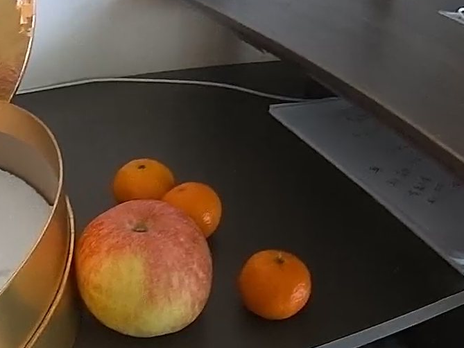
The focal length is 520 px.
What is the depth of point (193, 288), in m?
0.280
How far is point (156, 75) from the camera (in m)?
0.636
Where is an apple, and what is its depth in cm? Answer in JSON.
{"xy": [143, 259], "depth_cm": 26.9}
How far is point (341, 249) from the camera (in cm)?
37.0
